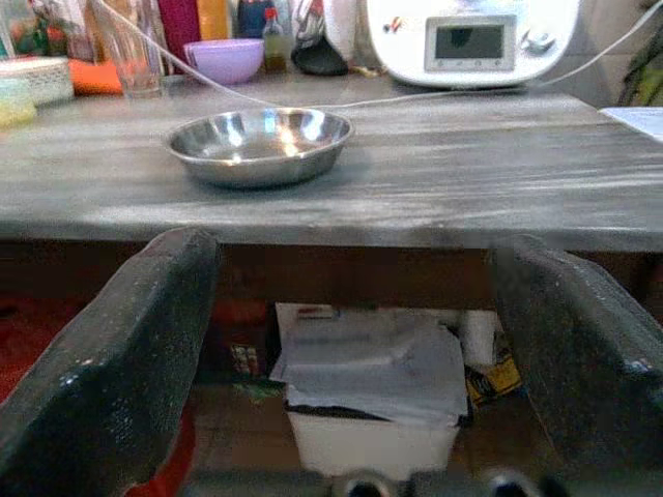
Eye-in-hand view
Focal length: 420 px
(1) Camera distance of the spot at pixel (368, 428), in centimeters?
Solution: 75.1 cm.
(2) Let me check the distance from the spot at pixel (87, 313) to the spot at pixel (640, 415). Answer in centimeters.
Solution: 8.2 cm.
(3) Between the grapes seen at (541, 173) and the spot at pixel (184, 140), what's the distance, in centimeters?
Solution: Grapes not visible.
